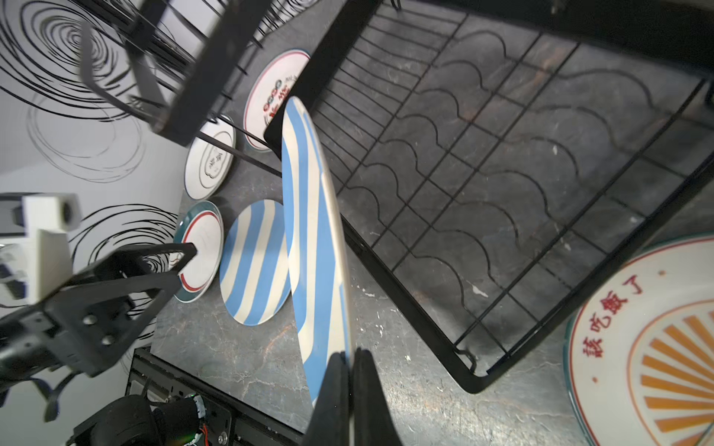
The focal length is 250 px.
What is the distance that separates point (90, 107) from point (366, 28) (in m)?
0.64

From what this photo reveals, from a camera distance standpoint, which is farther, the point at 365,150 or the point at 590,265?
the point at 365,150

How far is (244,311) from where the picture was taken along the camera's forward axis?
1.417 feet

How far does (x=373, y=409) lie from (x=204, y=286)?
53.0 centimetres

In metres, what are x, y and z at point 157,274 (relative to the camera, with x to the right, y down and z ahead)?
(-0.169, 0.043, 0.221)

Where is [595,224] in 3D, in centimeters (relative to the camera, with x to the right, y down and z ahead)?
(20.0, 0.2, 20.2)

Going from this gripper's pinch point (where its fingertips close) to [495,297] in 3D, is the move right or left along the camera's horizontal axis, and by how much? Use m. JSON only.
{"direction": "right", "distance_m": 0.139}

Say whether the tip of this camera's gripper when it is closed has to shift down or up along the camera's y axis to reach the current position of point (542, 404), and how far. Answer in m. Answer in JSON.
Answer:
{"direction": "down", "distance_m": 0.095}

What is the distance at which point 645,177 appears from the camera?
0.631 feet

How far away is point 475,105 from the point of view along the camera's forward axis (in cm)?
27.2

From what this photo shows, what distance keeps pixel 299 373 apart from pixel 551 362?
0.962ft

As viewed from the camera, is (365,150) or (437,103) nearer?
(437,103)

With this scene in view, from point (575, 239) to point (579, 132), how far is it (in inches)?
3.53

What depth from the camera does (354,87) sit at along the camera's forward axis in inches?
15.47

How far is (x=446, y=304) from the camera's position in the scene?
268 mm

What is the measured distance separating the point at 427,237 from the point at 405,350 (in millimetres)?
122

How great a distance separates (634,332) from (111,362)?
16.32 inches

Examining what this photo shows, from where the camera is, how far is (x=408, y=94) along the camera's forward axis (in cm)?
31.9

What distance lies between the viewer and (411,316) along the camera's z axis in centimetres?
22.6

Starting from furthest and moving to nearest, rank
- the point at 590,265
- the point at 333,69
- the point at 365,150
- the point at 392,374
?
the point at 333,69 > the point at 365,150 > the point at 392,374 > the point at 590,265

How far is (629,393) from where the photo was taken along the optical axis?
0.615 feet

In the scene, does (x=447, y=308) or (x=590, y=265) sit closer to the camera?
(x=590, y=265)

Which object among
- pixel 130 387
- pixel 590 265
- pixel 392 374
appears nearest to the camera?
pixel 590 265

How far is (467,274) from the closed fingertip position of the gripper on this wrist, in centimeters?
19.6

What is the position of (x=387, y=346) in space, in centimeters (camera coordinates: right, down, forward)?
(4.5, 13.7, 29.3)

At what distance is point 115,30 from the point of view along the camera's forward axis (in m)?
0.61

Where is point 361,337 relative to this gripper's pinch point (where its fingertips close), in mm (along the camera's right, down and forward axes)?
(17, 85, 218)
